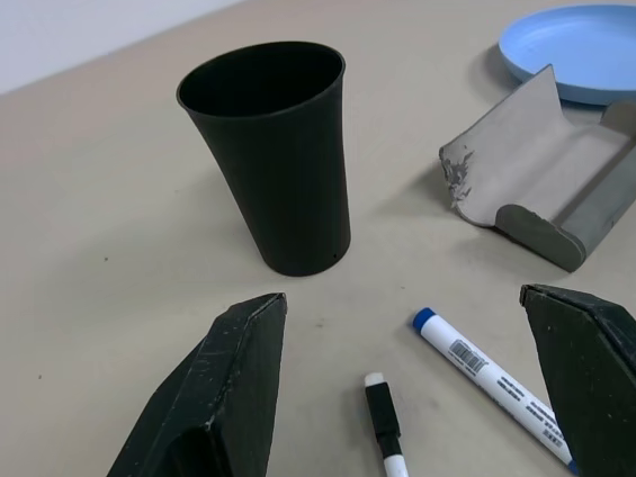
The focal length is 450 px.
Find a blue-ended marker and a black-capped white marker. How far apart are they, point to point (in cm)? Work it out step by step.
Blue-ended marker: pixel (456, 348), depth ~ 20.3 cm
Black-capped white marker: pixel (386, 426), depth ~ 18.1 cm
Offset across the image ~ 4.3 cm
Depth offset = 20.3 - 18.1 = 2.2 cm
Straight-line distance = sqrt(offset across the image**2 + depth offset**2) = sqrt(4.3**2 + 2.2**2) = 4.8 cm
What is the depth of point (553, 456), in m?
0.177
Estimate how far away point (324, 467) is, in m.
0.181
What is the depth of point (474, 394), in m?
0.198
